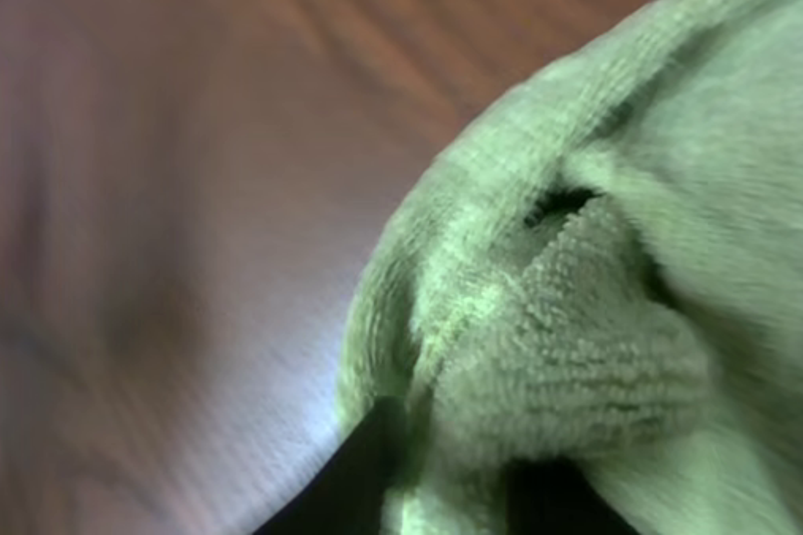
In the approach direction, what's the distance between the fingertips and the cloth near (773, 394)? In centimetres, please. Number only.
2.9
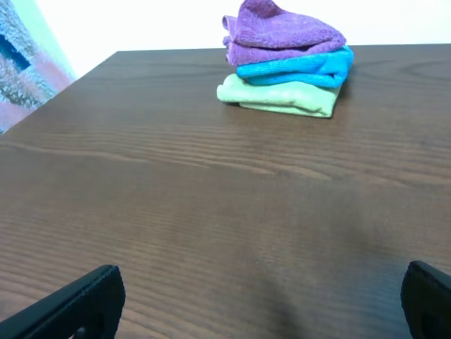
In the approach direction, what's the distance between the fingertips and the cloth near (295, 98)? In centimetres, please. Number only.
31.3
